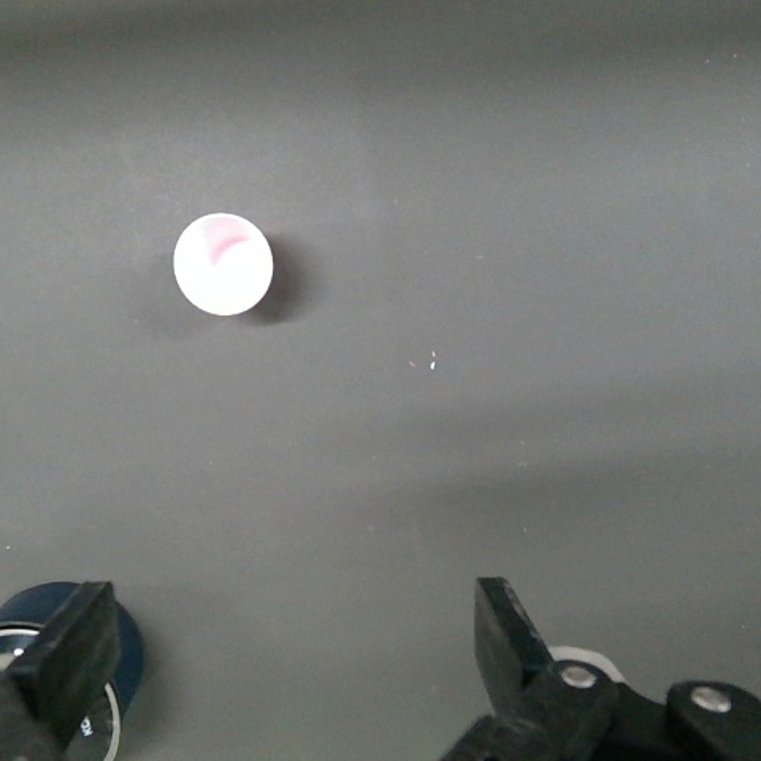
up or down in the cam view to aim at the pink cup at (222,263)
up
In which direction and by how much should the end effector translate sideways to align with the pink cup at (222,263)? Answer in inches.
left 3.3 in
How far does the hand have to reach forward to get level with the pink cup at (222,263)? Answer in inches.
approx. 14.1 in
